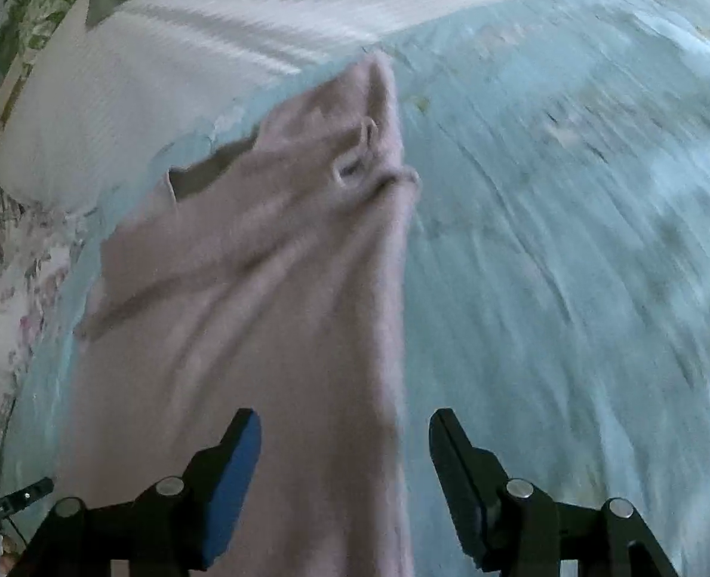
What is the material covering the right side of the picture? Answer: A light blue sheet
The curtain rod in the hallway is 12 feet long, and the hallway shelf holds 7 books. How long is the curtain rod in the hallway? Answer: The curtain rod in the hallway is 12 feet long.
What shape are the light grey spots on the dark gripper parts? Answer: They are round.
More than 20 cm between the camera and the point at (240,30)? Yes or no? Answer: Yes.
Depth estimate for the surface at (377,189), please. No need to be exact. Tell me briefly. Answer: The surface at (377,189) sits about 24 cm away.
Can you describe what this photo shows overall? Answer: A pinkish, soft-looking garment is folded on a light blue sheet. White textured fabric and some floral fabric are visible toward the upper left. Two dark gripper fingers reach in from the bottom of the view.
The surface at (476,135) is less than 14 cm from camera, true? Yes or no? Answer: No.
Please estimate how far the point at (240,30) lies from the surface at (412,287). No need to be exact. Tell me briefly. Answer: They're about 48 cm apart.
